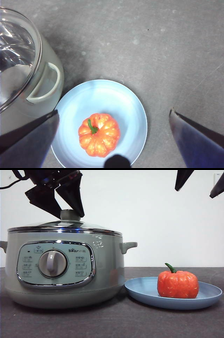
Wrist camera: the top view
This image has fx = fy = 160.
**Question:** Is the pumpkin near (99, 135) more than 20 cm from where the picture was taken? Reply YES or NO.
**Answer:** YES

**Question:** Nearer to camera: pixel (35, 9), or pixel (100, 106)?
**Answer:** Pixel (100, 106) is closer.

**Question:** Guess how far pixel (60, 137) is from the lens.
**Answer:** It's 33.2 cm away.

